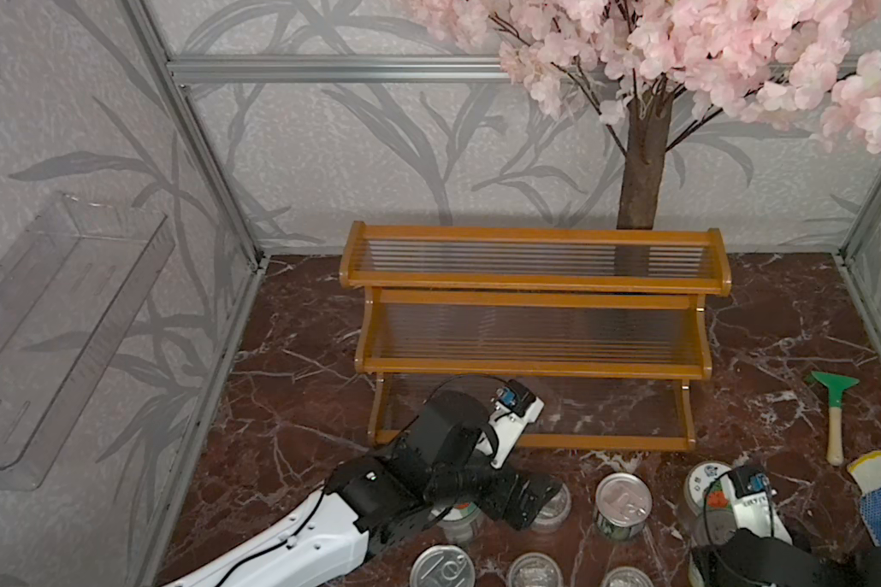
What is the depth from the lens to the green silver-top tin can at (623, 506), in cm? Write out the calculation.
Opposite edges: (623, 472), (623, 539)
Physical size ≈ 8.7 cm
Apparent size = 539 - 472 = 67 px
Focal length ≈ 630 px
Depth = focal length × physical size / apparent size = 630 × 8.7 / 67 = 81.8 cm
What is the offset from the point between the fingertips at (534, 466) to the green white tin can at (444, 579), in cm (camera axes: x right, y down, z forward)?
-10.6, 11.8, -5.5
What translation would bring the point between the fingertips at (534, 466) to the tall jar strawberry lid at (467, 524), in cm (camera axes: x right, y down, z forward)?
-8.7, 8.4, 3.4
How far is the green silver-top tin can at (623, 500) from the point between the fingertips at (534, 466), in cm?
15.1
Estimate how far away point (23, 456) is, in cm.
55.5
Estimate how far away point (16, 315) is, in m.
0.711
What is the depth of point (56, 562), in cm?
76.7
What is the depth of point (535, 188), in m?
1.168
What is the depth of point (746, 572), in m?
0.539
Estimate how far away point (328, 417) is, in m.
1.004
